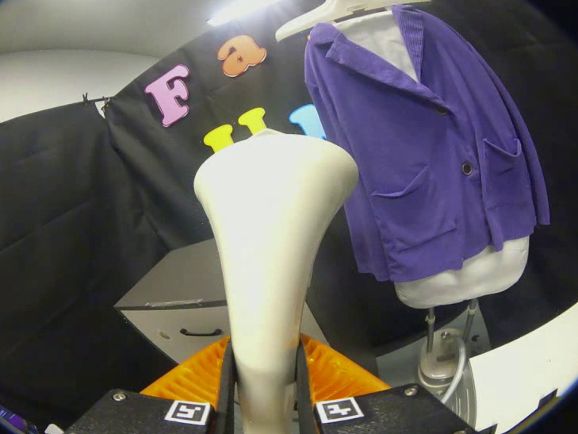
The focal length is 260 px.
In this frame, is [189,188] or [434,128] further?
[189,188]

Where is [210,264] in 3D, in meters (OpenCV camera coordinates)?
(-0.170, 0.119, 0.541)

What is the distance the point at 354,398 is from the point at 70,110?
1537 millimetres

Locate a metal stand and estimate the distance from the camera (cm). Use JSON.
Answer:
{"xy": [443, 350], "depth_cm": 80.1}

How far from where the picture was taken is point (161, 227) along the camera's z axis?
45.56 inches

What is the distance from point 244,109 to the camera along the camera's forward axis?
3.272 feet

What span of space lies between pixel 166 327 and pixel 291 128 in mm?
895

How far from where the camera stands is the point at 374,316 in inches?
44.42

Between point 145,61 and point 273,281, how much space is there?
3.159 meters

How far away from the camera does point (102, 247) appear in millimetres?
911

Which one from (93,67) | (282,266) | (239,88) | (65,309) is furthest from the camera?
(93,67)

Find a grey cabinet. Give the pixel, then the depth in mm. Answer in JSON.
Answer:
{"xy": [190, 303], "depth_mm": 410}

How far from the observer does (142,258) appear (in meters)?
1.060

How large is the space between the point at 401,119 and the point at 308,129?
24.39 inches

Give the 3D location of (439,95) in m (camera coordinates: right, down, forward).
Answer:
(0.271, -0.244, 0.353)

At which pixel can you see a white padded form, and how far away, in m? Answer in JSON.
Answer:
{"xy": [464, 275], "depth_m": 0.431}

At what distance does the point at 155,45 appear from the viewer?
2011 mm

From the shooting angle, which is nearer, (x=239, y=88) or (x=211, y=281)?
(x=211, y=281)

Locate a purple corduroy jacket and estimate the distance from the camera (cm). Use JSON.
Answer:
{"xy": [428, 161], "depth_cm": 40.5}

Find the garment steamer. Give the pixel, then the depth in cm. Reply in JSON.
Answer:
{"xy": [269, 247], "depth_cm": 11.5}

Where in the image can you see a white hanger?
(350, 4)

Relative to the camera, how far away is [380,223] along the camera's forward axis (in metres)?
0.465

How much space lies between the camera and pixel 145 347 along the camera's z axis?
3.035 ft
